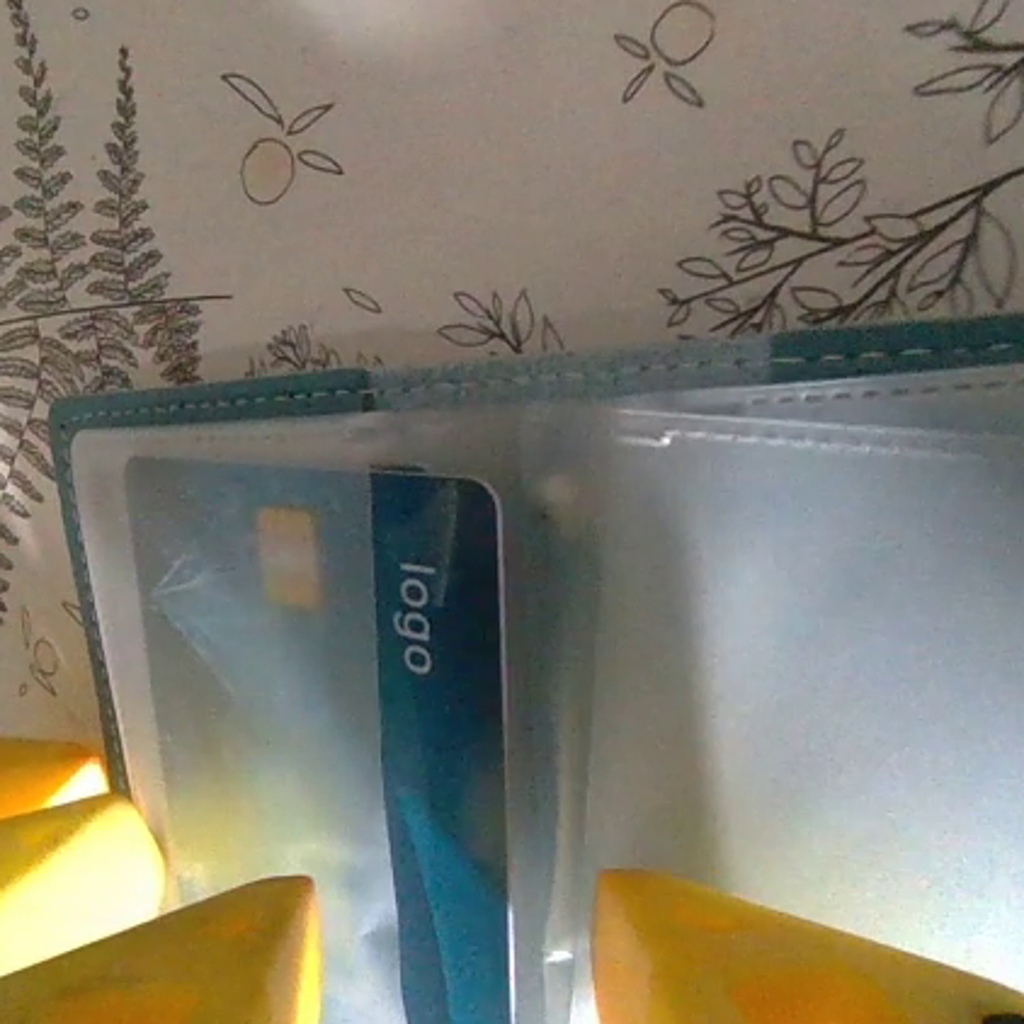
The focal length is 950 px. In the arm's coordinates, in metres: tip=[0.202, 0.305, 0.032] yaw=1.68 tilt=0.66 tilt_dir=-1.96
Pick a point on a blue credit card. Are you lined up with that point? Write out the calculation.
Blue credit card: at (440, 712)
Where the gripper would land, going straight down: (515, 877)
Offset right in the image ~ -0.007 m
Offset up in the image ~ 0.018 m
Image right, in the arm's axes = (cos(yaw), sin(yaw)) = (cos(1.68), sin(1.68)) = (-0.109, 0.994)
Image up, in the arm's axes = (-sin(yaw), cos(yaw)) = (-0.994, -0.109)
Move = offset right * image right + offset up * image up = -0.007 * (-0.109, 0.994) + 0.018 * (-0.994, -0.109) = (-0.017, -0.009) m
Goal = tip + move = (0.202, 0.305) + (-0.017, -0.009) = (0.185, 0.296) m
Distance to move = sqrt((-0.017)**2 + (-0.009)**2) = 0.019 m
Lined up (within 0.02 m)? 0.019 < 0.02, so yes
